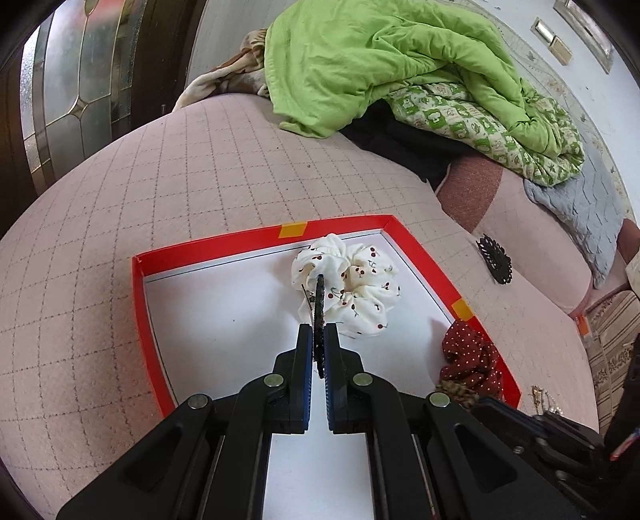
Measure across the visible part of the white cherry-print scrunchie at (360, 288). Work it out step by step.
True size ≈ 8.1 cm
Edge pixels: (291, 267), (394, 303)
Apparent size = √((394 − 291)² + (303 − 267)²) = 109 px
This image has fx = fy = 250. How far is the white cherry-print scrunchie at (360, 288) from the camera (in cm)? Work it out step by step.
Distance from the camera = focal length × true size / apparent size = 250 × 8.1 / 109 = 18.6 cm
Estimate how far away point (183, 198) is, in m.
0.209
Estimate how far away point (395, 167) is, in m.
0.427
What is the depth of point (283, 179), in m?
0.284
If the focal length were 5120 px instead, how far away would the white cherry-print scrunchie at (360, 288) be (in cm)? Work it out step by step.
Distance from the camera = focal length × true size / apparent size = 5120 × 8.1 / 109 = 380.5 cm
